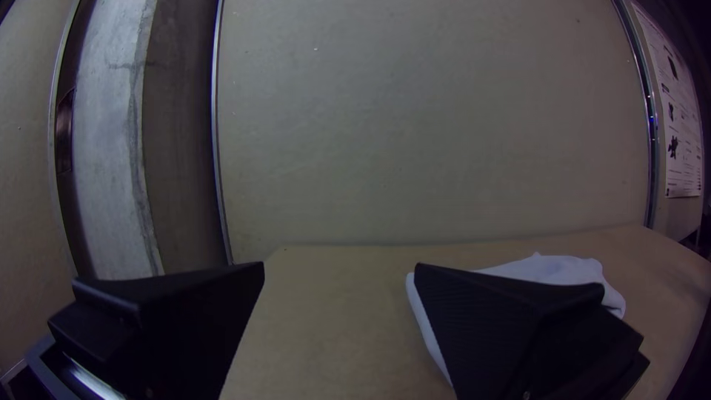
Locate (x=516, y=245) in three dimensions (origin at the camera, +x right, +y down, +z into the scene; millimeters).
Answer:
(381, 91, 451)

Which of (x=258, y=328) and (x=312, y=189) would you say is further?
(x=312, y=189)

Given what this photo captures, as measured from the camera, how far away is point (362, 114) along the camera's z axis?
0.536m

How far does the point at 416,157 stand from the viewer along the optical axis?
0.540 metres

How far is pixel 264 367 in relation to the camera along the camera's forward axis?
0.212m

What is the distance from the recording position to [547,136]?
1.541 ft

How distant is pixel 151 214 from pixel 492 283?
577 mm

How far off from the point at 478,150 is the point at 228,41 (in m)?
0.681

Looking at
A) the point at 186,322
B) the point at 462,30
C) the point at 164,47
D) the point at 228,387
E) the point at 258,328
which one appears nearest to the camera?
the point at 186,322

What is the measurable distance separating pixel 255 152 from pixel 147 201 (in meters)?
0.280

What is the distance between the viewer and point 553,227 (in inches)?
19.83

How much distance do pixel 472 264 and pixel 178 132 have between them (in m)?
0.676

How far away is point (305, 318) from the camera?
0.296 m

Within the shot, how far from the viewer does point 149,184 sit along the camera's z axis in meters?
0.430

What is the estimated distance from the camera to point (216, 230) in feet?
2.128

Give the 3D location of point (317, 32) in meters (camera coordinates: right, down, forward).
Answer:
(-0.052, -0.400, 0.504)

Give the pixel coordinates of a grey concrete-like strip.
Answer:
(111, 133)

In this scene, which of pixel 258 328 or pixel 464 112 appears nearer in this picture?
pixel 258 328
